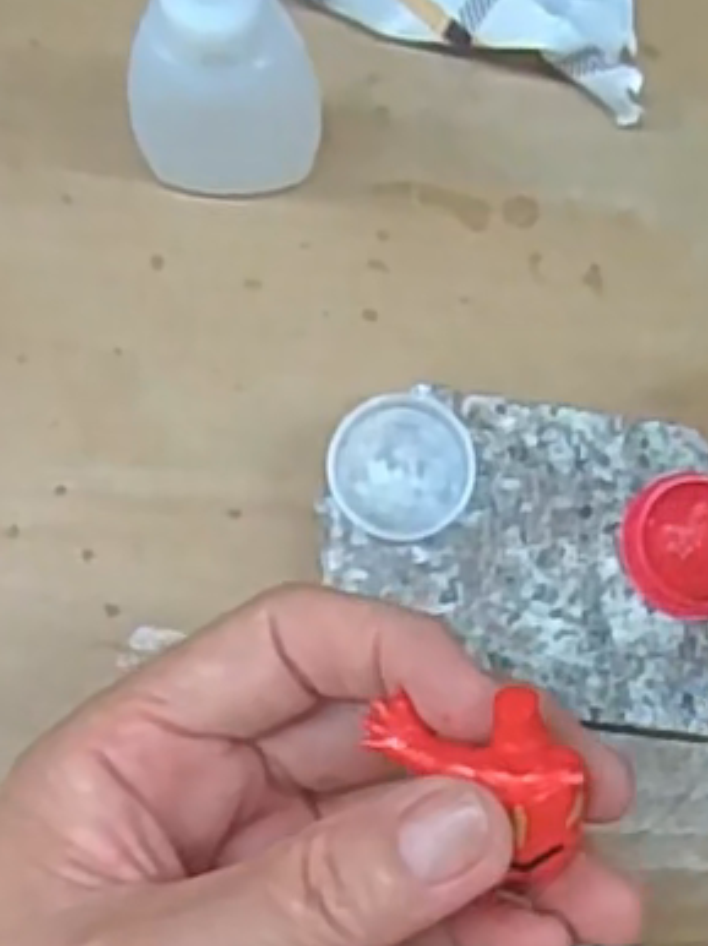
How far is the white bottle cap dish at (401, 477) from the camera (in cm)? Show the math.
Edge pixels: (404, 392), (404, 544)
Actual size ≈ 2.9 cm
Apparent size = 544 - 392 = 152 px
Focal length ≈ 1370 px
Distance = focal length · actual size / apparent size = 1370 · 2.9 / 152 = 26.1 cm
